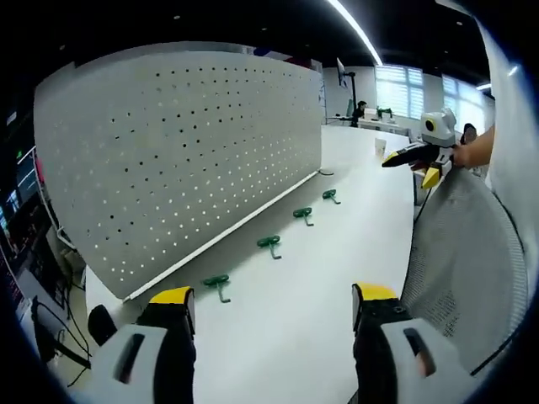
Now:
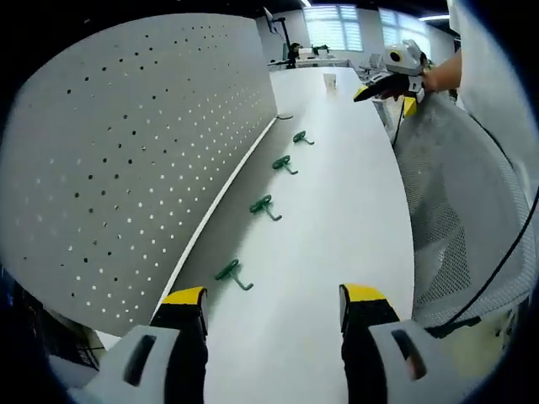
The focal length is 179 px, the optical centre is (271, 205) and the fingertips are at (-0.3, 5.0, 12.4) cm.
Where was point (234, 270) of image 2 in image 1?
[222, 284]
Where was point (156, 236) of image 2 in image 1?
[173, 230]
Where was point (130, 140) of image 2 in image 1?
[179, 150]
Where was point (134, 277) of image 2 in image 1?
[141, 250]
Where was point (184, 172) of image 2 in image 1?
[214, 192]
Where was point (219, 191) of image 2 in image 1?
[240, 219]
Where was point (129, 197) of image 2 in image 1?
[164, 189]
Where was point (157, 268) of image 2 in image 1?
[163, 254]
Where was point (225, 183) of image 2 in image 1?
[248, 215]
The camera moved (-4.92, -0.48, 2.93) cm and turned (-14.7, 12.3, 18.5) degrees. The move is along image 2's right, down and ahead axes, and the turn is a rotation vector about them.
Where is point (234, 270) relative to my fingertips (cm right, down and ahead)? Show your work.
Same point in image 1: (222, 284)
Lens distortion: small
Without the rotation = (222, 284) rotated by (14.7, -12.3, -18.5) degrees = (205, 255)
Parallax in x = 205 - 234 = -29 px
Pixels from centre = 205 - 271 = -66 px
Depth = (focal length · move right - pixels from centre · move ahead) / parallax = (179 · (-4.92) - (-66) · 2.93) / (-29) = (-880.68 - (-193.38)) / (-29) = -687.3 / (-29) = 23.7 cm
Right of the camera ≈ -5.2 cm
Down from the camera ≈ 9.2 cm
From the fingertips = (right, down, depth) - fingertips = (-5.2, 9.2, 23.7) - (-0.3, 5.0, 12.4) = (-4.9, 4.2, 11.3) cm
Between the fingers? no
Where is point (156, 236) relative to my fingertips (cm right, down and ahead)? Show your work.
Same point in image 1: (173, 230)
Lens distortion: too large to triangulate
Estimated depth ≈ 21.4 cm
Right of the camera ≈ -16.6 cm
Down from the camera ≈ 4.5 cm
From the fingertips = (right, down, depth) - fingertips = (-16.6, 4.5, 21.4) - (-0.3, 5.0, 12.4) = (-16.3, -0.5, 9.0) cm
Between the fingers? no
